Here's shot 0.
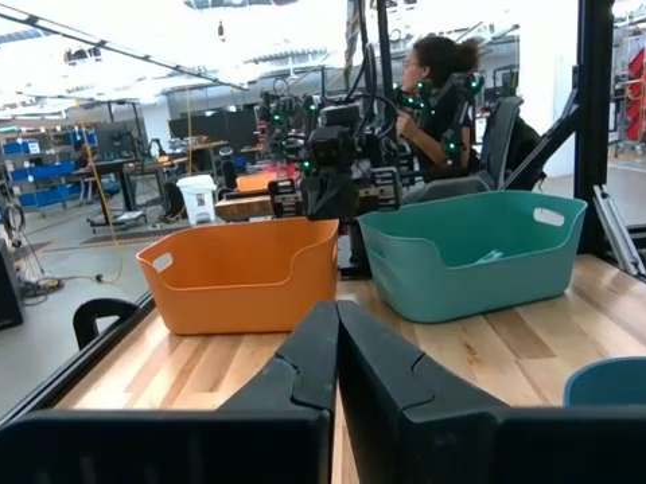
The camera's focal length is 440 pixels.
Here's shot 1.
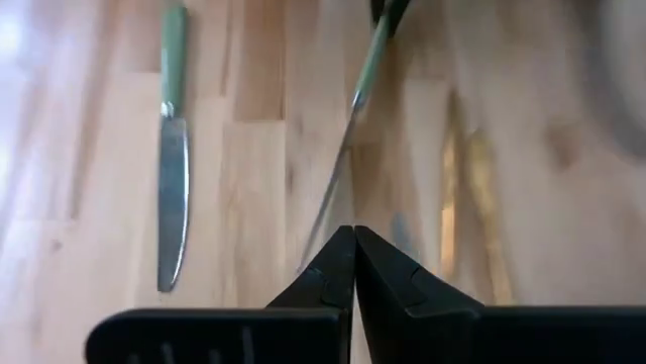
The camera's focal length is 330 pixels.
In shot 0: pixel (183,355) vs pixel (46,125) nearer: pixel (183,355)
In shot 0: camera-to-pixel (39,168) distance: 5.09 metres
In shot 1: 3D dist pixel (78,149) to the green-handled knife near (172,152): 0.07 metres
